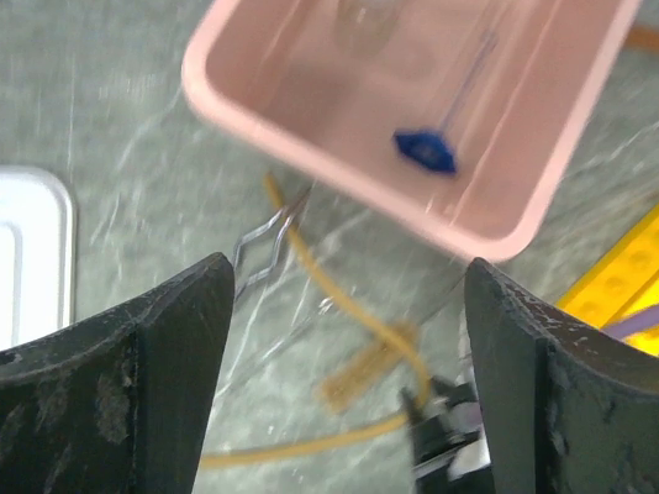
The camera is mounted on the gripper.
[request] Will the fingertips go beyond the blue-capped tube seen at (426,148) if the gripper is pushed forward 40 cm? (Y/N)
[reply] Y.
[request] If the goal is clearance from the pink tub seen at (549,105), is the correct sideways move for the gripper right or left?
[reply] Left.
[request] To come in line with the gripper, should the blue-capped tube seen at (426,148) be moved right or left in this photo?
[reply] Left.
